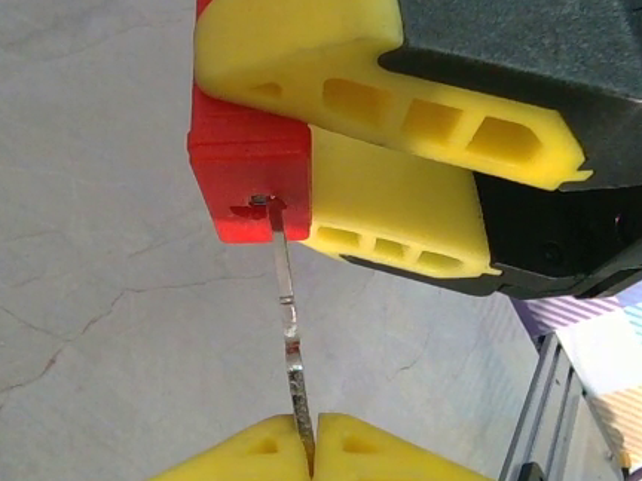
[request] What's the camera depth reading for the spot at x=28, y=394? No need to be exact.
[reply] about 20 cm
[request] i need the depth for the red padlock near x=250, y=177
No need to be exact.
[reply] about 10 cm
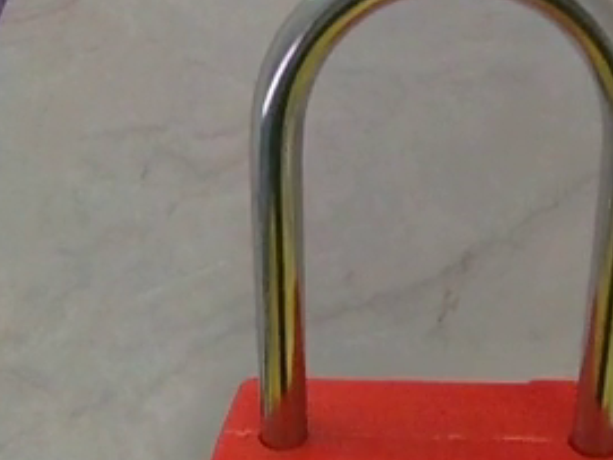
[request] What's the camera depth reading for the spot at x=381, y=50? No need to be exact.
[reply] about 49 cm
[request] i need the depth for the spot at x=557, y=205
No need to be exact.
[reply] about 39 cm
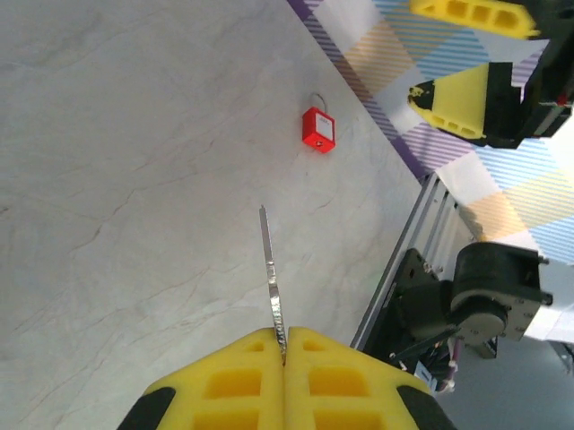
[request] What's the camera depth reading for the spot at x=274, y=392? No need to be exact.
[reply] about 6 cm
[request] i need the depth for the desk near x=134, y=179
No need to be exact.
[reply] about 28 cm
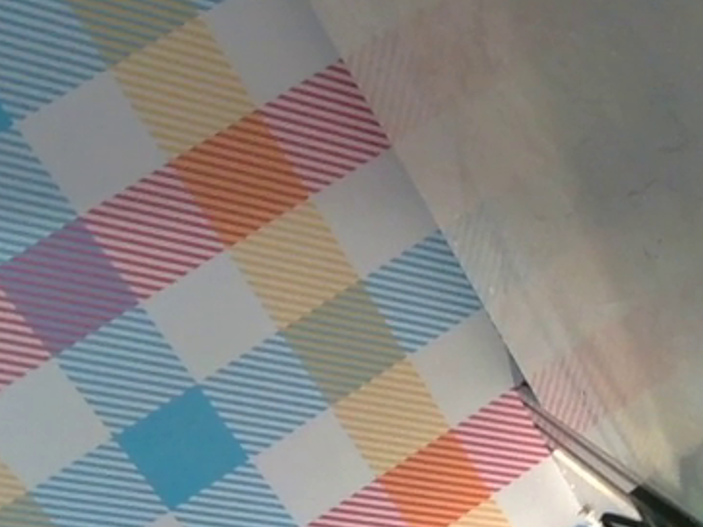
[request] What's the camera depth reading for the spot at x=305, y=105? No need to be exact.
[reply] about 67 cm
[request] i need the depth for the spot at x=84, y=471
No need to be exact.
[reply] about 68 cm
